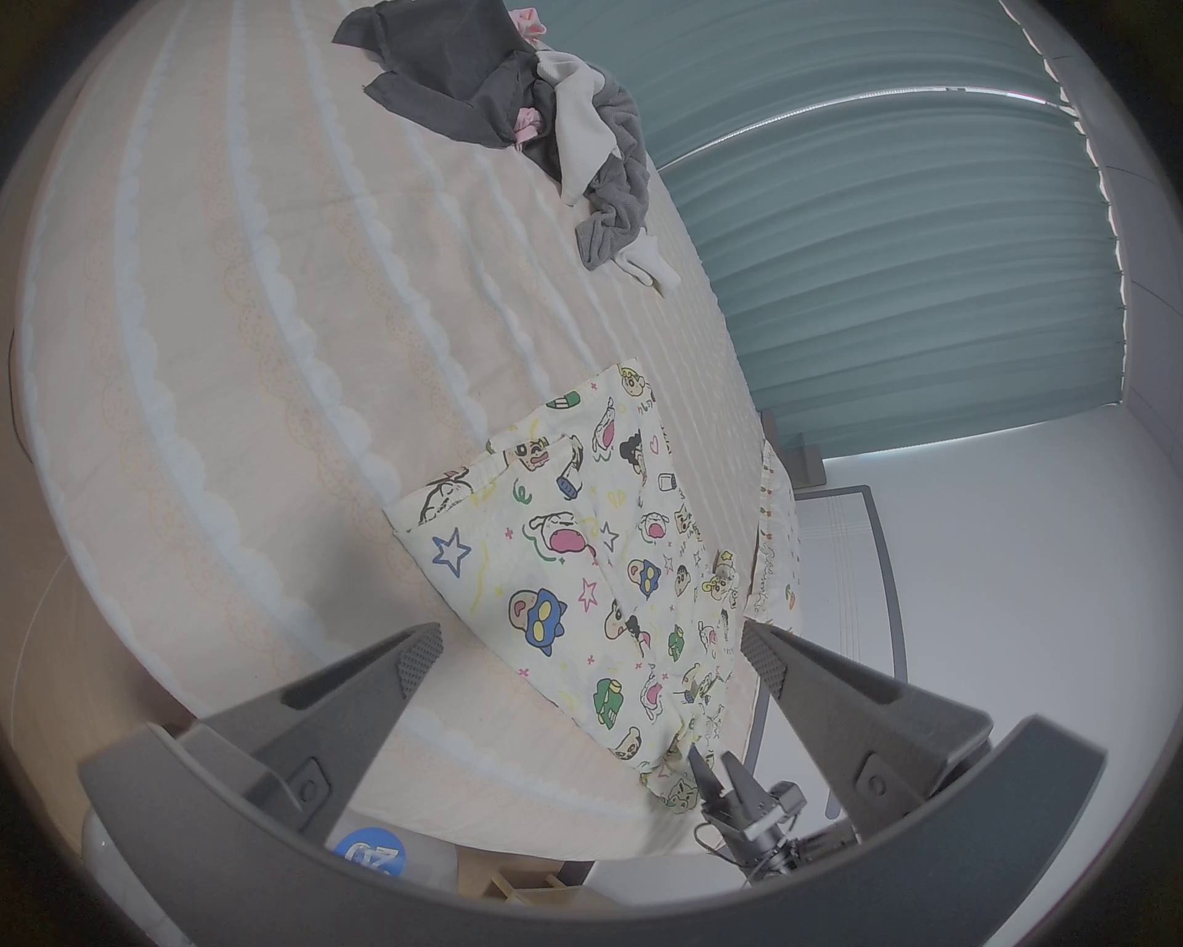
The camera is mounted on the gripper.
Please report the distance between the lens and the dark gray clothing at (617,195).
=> Approximately 34.7 cm.
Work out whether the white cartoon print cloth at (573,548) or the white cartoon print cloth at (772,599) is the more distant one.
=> The white cartoon print cloth at (772,599).
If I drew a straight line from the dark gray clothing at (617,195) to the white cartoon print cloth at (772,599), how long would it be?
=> Approximately 86.9 cm.
